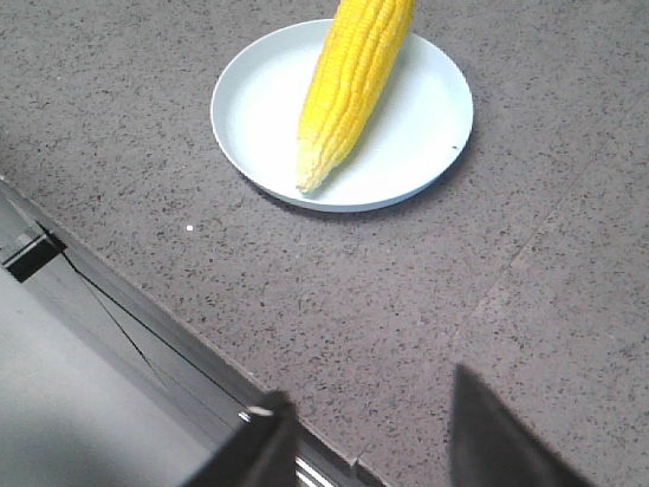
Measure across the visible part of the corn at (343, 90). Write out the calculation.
Physical size ≈ 4.5 cm
Edges: (312, 79), (375, 103)
Size in pixels = √((375 − 312)² + (103 − 79)²) = 67 px
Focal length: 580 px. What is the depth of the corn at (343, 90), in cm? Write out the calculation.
Distance = focal length × physical size ÷ size in pixels = 580 × 4.5 ÷ 67 = 39.0 cm
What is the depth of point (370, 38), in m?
0.395
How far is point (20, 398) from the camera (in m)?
1.162
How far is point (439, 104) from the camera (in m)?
0.432
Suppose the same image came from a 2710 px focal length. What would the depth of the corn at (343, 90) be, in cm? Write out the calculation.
Distance = focal length × physical size ÷ size in pixels = 2710 × 4.5 ÷ 67 = 182.0 cm
